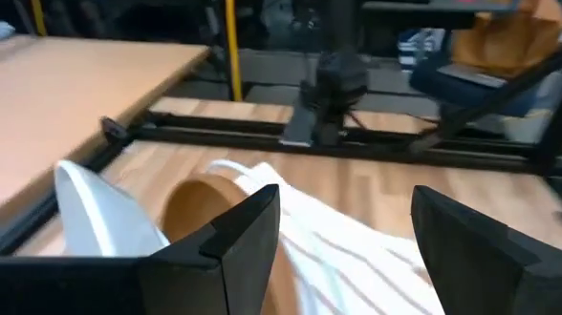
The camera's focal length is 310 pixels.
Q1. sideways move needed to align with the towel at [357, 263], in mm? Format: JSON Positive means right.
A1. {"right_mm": 47}

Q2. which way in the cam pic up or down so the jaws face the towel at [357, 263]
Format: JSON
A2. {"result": "down"}

